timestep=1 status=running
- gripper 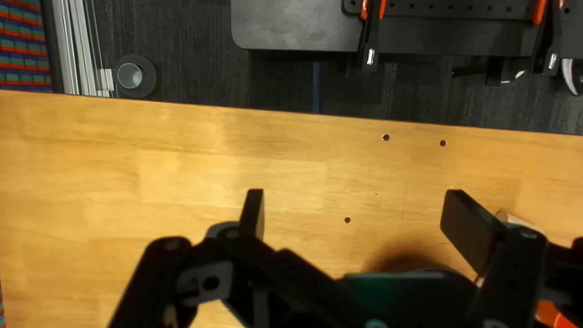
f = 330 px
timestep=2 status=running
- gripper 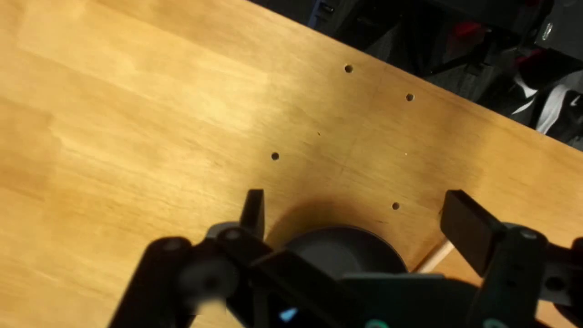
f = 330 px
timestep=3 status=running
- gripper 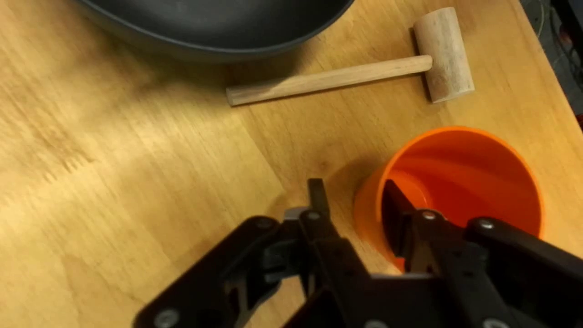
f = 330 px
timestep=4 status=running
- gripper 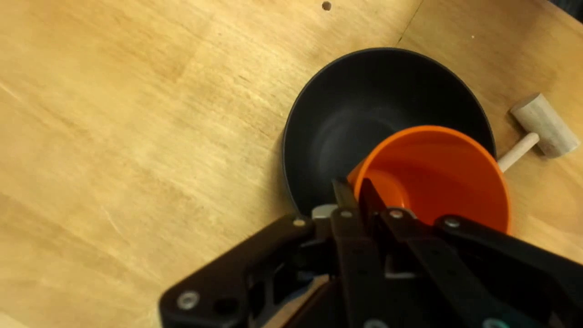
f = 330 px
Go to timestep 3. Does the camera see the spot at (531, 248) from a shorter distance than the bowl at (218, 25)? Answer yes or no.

yes

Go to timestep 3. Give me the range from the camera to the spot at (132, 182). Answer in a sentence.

The distance from the camera to the spot at (132, 182) is 17.9cm.

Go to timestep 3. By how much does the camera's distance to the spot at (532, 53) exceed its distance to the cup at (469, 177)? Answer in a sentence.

Along the depth axis, the spot at (532, 53) lies beyond the cup at (469, 177) by 11.6cm.

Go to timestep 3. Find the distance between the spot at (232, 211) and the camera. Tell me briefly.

The depth of the spot at (232, 211) is 19.8cm.

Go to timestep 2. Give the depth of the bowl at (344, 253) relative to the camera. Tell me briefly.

The bowl at (344, 253) lies at roughly 40.2cm from the camera.

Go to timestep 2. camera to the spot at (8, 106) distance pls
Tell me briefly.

The camera is separated from the spot at (8, 106) by 36.4cm.

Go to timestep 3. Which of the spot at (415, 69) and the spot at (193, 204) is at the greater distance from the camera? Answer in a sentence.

Seen from the camera, of the spot at (415, 69) and the spot at (193, 204) the further one is the spot at (415, 69).

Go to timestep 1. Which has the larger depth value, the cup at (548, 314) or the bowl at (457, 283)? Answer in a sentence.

Of the cup at (548, 314) and the bowl at (457, 283), the one with the larger depth is the cup.

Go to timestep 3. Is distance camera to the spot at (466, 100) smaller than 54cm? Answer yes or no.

yes

